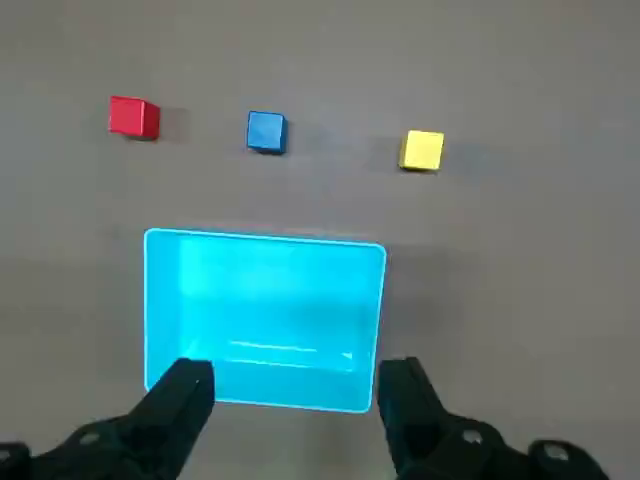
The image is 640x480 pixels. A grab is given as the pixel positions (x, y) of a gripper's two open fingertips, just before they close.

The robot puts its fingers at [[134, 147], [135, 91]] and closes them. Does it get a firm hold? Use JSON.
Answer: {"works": true}

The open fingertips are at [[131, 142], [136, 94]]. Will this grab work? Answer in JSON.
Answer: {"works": true}

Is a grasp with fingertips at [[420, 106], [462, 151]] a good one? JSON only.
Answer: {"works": false, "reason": "slips"}

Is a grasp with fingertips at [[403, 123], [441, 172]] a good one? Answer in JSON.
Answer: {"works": true}

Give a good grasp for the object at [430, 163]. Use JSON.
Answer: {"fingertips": [[394, 149], [442, 154]]}

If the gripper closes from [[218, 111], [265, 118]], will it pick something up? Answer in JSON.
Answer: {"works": false, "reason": "finger_hits_object"}

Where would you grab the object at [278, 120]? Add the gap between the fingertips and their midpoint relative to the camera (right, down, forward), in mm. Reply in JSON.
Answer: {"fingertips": [[245, 130], [293, 136]], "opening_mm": 70, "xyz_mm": [-78, -161, 560]}

